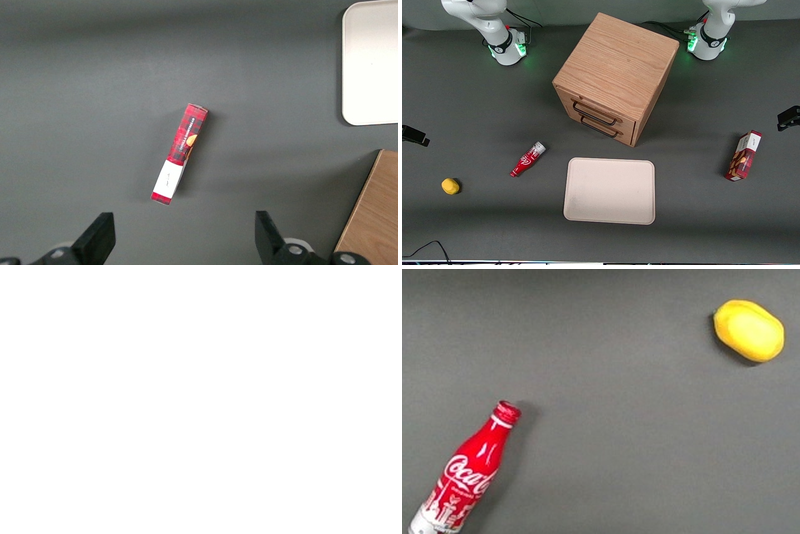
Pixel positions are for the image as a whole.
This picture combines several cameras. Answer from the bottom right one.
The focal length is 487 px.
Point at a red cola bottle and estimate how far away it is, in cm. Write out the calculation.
Position in the image: (466, 477)
Edges: (447, 463), (487, 488)
Span in pixels = √((487 − 447)² + (488 − 463)²) = 47 px
True span ≈ 5.4 cm
Distance = focal length × true span ÷ span in pixels = 487 × 5.4 ÷ 47 = 56.0 cm
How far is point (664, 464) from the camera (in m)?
0.579
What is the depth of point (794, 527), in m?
0.582
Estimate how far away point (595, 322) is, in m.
0.565
